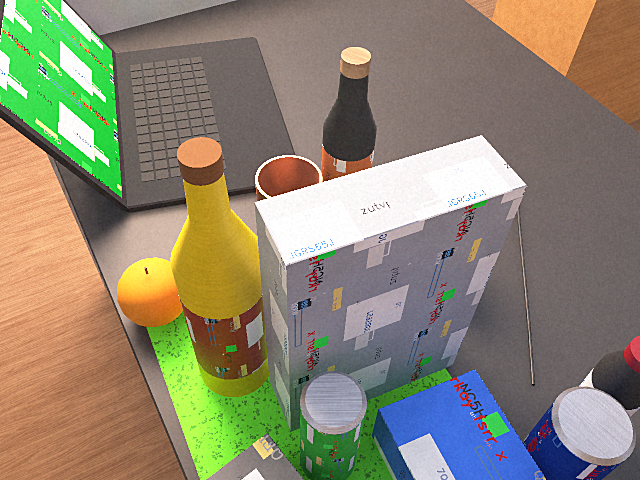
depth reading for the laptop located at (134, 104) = 889 mm
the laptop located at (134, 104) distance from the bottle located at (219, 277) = 519 mm
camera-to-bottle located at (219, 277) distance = 465 mm
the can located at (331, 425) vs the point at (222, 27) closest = The can located at (331, 425)
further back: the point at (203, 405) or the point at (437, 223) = The point at (203, 405)
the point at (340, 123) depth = 646 mm
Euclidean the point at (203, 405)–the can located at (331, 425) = 196 mm
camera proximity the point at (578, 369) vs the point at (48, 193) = The point at (578, 369)
